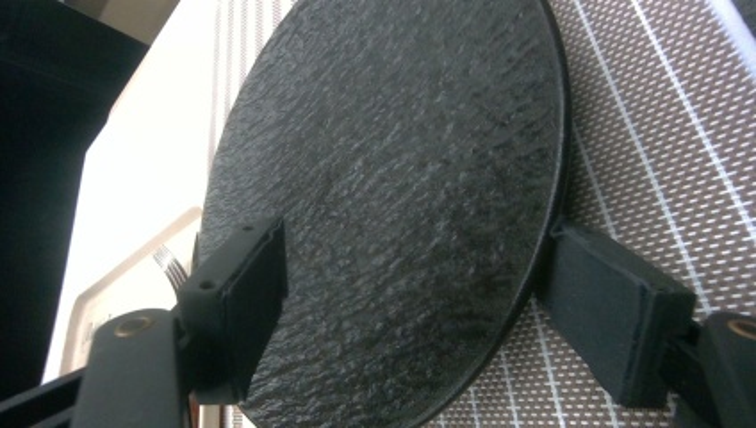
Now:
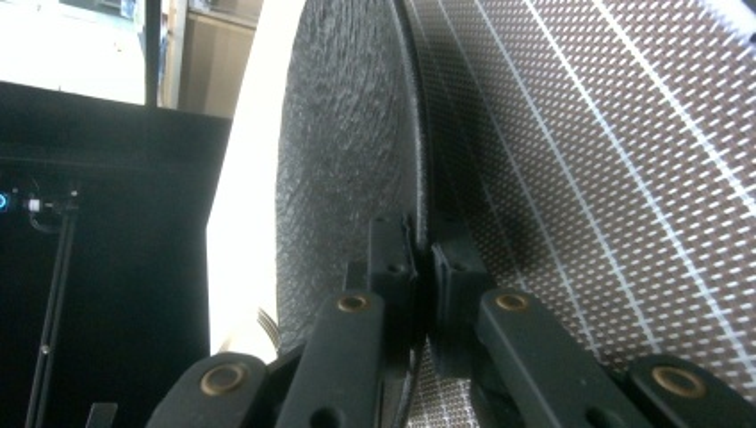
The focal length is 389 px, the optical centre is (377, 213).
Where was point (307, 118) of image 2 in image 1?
[295, 64]
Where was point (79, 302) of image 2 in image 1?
out of view
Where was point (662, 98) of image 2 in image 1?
[700, 147]
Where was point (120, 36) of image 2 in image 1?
out of view
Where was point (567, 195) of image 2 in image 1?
[589, 208]
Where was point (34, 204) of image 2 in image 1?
out of view
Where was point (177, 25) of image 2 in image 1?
out of view
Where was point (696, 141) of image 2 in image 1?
[722, 188]
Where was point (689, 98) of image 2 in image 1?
[724, 153]
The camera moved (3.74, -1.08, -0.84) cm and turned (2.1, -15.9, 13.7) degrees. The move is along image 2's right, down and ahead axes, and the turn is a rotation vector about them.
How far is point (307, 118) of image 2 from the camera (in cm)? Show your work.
Match in image 1: (295, 64)
Lens distortion: small
Without the rotation = (295, 64) rotated by (-2.1, 15.9, -13.7) degrees = (374, 94)
Shift in x = 374 - 307 = 67 px
Pixels from centre = 374 - 377 = -3 px
Depth = (focal length * move right - pixels from centre * move ahead) / shift = (389 * 3.74 - (-3) * (-0.84)) / 67 = (1454.86 - 2.52) / 67 = 1452.34 / 67 = 21.7 cm
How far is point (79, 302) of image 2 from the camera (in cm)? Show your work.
Match in image 1: out of view, so can't triangulate
Estimated depth ~ 154.8 cm
